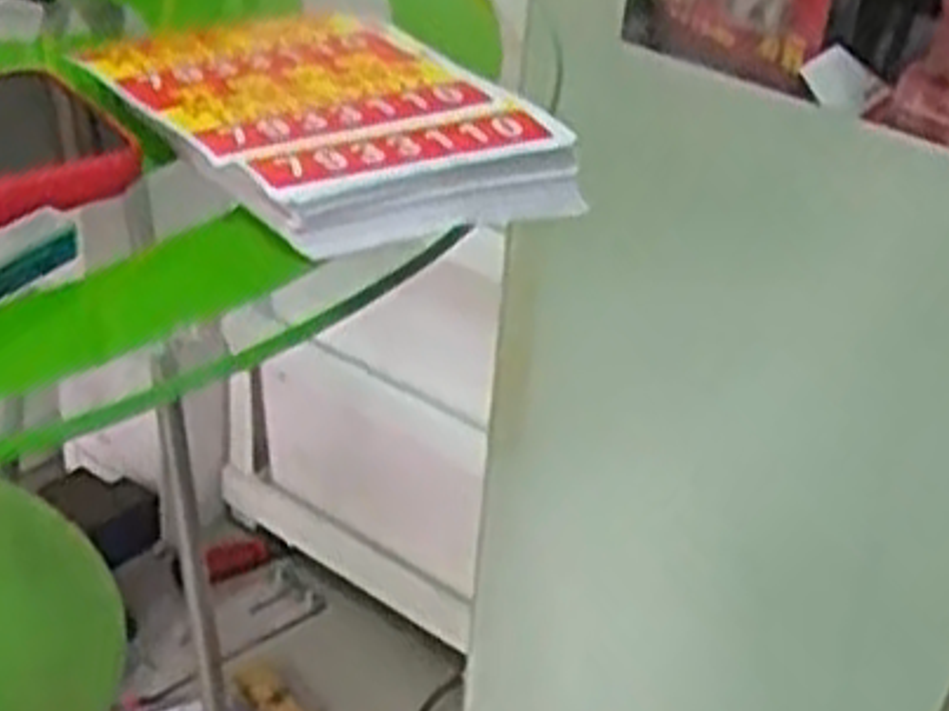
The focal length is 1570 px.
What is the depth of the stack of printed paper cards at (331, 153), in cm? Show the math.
Edge pixels: (77, 58), (584, 209)
True size ≈ 16.1 cm
Apparent size = √((584 − 77)² + (209 − 58)²) = 529 px
Depth = focal length × true size ÷ apparent size = 1570 × 16.1 ÷ 529 = 47.8 cm
